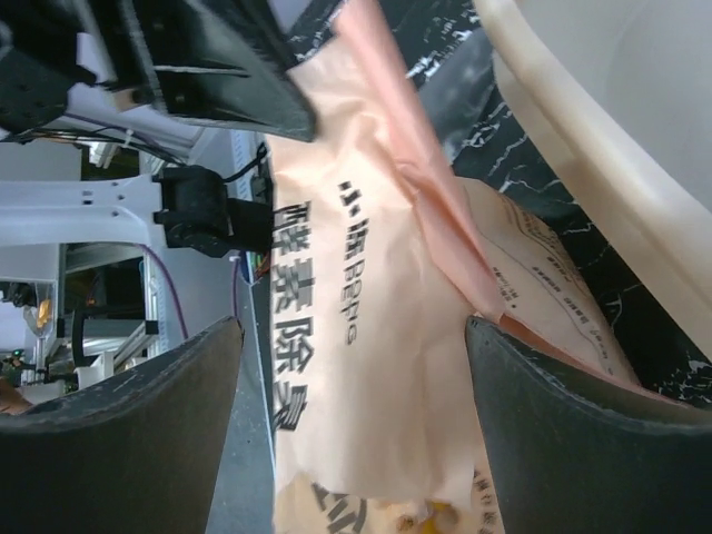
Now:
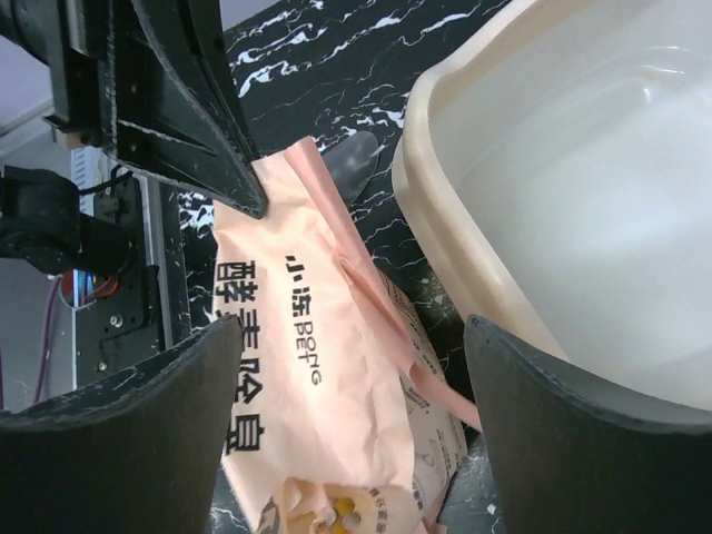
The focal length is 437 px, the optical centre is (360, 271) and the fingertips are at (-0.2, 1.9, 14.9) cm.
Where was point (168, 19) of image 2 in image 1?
out of view
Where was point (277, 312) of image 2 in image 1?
[332, 257]
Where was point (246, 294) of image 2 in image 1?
[300, 241]
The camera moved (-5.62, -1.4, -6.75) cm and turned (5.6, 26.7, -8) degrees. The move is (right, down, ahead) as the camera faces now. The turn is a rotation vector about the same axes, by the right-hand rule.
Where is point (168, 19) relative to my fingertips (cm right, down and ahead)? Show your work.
In image 1: out of view, so can't triangulate
Depth by eye ~ 18.4 cm
Right of the camera ~ -8.2 cm
Down from the camera ~ -10.8 cm
Offset = (right, down, depth) - fingertips = (-8.2, -10.8, 18.4) - (-0.2, 1.9, 14.9) = (-8.0, -12.7, 3.5) cm
Would closing now pinch that exact spot? no
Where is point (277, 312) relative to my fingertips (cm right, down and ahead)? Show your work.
In image 1: (332, 257)
Lens distortion: small
Corrected for the turn = (332, 257) rotated by (-5.6, -26.7, 8) degrees = (104, 281)
Shift in x = 104 - 277 = -173 px
Pixels from centre = 104 - 360 = -256 px
Depth = (focal length * move right - pixels from centre * move ahead) / shift = (437 * (-5.62) - (-256) * (-6.75)) / (-173) = (-2455.94 - 1728) / (-173) = -4183.94 / (-173) = 24.2 cm
Right of the camera = (x - centre x) * depth / focal length = (277 - 360) * 24.2 / 437 = -4.6 cm
Down from the camera = (y - centre y) * depth / focal length = (312 - 271) * 24.2 / 437 = 2.3 cm
Offset = (right, down, depth) - fingertips = (-4.6, 2.3, 24.2) - (-0.2, 1.9, 14.9) = (-4.4, 0.4, 9.3) cm
Would closing now pinch that exact spot? no
